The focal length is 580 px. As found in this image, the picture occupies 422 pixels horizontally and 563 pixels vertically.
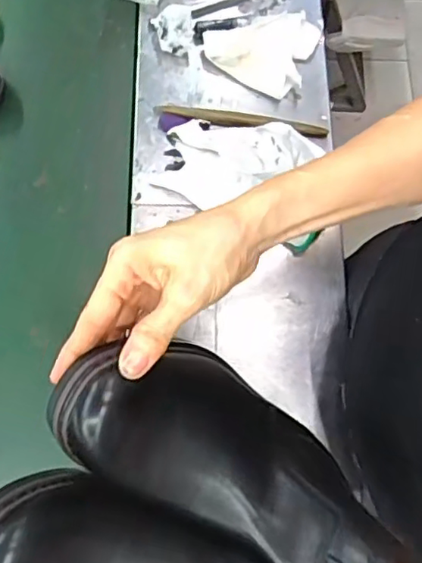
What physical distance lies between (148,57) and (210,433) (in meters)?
0.453

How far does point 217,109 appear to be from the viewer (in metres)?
0.643

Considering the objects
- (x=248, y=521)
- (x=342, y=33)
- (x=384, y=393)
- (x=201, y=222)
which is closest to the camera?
(x=201, y=222)

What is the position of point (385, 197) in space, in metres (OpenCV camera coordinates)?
(0.113, -0.057, 0.373)

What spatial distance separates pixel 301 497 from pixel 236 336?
23.9 cm

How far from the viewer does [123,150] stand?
2.145 ft

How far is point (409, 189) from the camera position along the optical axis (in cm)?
37.6

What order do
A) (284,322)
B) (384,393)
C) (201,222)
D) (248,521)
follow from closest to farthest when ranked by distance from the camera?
(201,222) < (248,521) < (384,393) < (284,322)

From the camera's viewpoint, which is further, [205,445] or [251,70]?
[251,70]

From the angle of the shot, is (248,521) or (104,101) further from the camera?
(104,101)

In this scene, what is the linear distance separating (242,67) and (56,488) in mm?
477

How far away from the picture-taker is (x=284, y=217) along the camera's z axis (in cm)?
35.2

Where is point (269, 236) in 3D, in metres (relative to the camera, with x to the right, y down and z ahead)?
(0.035, -0.030, 0.351)

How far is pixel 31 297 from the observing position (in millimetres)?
654

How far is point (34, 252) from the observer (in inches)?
25.71

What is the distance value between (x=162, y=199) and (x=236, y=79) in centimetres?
17.0

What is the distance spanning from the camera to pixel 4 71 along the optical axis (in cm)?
68.4

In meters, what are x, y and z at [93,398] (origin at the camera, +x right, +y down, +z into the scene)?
(-0.067, 0.062, 0.344)

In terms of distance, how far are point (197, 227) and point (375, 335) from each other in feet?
0.729

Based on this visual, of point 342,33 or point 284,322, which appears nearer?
point 284,322

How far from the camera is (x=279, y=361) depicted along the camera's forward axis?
611mm

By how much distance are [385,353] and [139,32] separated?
485 mm

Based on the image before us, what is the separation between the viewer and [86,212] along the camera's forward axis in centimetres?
65.2
